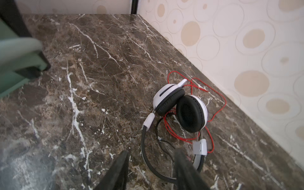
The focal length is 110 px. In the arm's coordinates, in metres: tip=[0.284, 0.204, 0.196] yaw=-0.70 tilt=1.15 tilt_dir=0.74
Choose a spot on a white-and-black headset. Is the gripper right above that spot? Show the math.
White-and-black headset: pixel (191, 113)
Going straight down, the gripper lands at: (126, 171)
Error right in the image ≈ 0.151 m
Error up in the image ≈ 0.121 m
Image right, in the arm's axes = (cos(yaw), sin(yaw)) = (cos(-0.70), sin(-0.70)) = (0.765, -0.644)
Image up, in the arm's axes = (-sin(yaw), cos(yaw)) = (0.644, 0.765)
Move = error right × image right + error up × image up = 0.151 × (0.765, -0.644) + 0.121 × (0.644, 0.765) = (0.193, -0.005) m
Goal = tip + move = (0.284, 0.204) + (0.193, -0.005) = (0.477, 0.199) m
Length of the move = √(0.193² + (-0.005)²) = 0.193 m
Lined up (within 0.02 m)? 0.193 ≥ 0.02, so no
